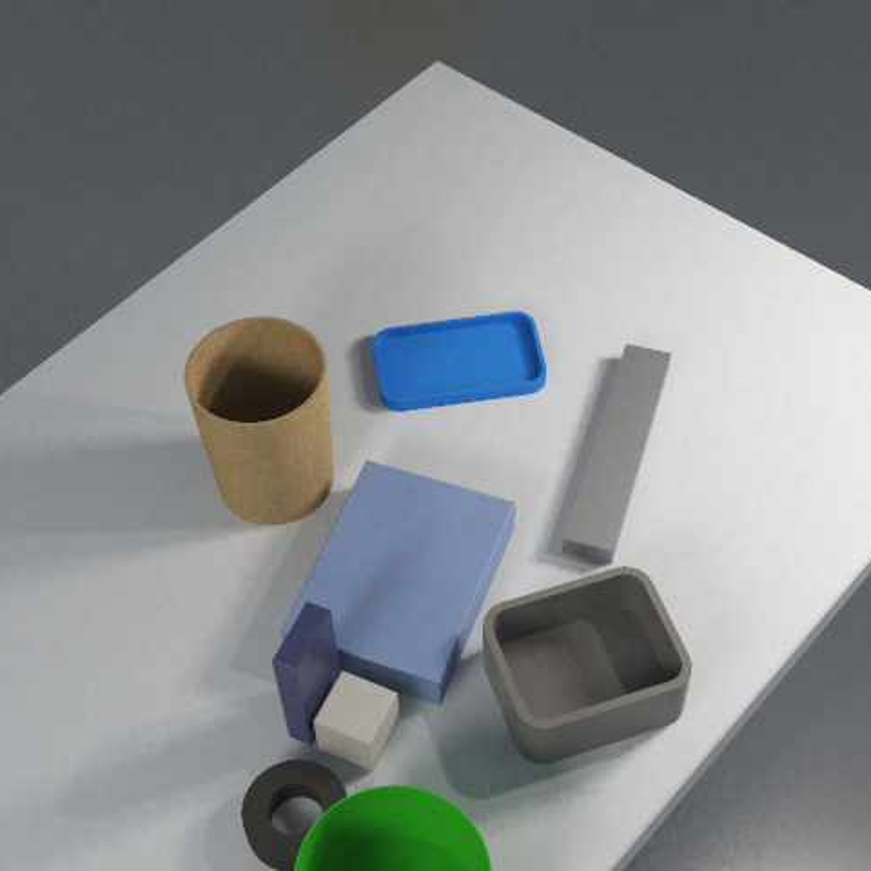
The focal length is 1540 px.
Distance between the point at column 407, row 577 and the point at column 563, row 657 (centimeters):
11
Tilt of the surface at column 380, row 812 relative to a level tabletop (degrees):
88
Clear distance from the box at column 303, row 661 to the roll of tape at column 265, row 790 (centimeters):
2
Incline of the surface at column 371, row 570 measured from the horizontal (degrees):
0
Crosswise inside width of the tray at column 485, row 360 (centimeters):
6
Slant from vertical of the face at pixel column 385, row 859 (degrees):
90
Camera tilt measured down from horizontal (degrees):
52
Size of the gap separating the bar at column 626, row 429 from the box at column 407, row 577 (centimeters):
4
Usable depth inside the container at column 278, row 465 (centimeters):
11
